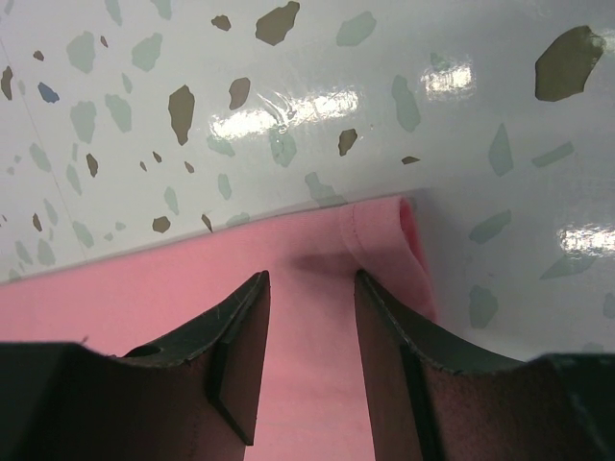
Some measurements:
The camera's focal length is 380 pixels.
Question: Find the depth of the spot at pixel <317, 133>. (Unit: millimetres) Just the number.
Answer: 139

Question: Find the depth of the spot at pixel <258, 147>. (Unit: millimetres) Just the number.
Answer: 152

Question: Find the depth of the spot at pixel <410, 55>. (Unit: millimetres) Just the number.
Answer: 117

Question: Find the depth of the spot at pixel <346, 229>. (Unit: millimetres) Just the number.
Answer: 141

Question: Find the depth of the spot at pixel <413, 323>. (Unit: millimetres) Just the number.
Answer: 93

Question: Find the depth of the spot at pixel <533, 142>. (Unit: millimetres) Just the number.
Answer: 110

